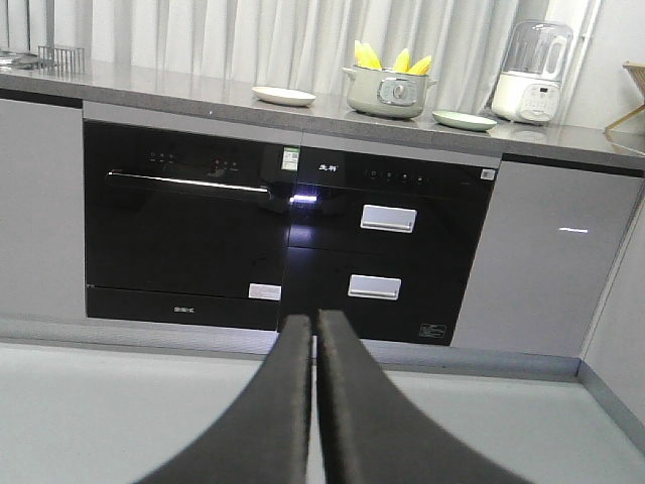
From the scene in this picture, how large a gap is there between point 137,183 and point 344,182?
585 millimetres

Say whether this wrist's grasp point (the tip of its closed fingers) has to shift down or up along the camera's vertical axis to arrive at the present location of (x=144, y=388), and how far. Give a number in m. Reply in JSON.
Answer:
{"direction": "down", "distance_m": 0.449}

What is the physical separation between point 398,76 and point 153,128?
76.5 cm

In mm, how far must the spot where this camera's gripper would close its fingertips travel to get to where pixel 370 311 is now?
1572

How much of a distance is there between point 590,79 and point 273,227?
1398 mm

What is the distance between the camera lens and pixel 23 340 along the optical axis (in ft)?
5.089

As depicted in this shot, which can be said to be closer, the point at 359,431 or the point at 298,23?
the point at 359,431

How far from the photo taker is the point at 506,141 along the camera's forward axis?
1.469m

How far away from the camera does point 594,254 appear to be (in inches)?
65.20

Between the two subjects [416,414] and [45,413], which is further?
[45,413]

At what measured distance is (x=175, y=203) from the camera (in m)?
1.430

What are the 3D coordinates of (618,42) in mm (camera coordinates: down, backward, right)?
(-668, -1895, 1156)

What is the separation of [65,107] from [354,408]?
143.5 centimetres

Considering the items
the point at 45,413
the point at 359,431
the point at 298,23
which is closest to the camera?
the point at 359,431

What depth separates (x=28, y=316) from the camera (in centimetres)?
152.4

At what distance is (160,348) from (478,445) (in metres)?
0.983

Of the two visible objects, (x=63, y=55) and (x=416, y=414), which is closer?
(x=416, y=414)

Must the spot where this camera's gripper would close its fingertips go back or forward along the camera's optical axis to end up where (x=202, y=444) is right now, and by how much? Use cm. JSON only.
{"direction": "back", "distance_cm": 5.3}

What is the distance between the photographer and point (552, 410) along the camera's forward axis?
1.699m

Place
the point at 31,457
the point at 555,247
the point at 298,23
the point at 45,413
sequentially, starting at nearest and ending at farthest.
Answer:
the point at 31,457 → the point at 45,413 → the point at 555,247 → the point at 298,23

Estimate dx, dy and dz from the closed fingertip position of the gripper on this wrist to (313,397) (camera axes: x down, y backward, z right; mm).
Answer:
(7, 14, 1)

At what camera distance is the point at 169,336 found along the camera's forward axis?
1.600 metres

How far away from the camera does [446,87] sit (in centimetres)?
206.3

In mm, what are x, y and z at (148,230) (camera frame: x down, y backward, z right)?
(29, -1452, -467)

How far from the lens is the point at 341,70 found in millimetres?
2038

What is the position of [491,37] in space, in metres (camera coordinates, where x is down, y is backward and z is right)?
(-0.723, -1.998, 0.716)

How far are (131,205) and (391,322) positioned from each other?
904 millimetres
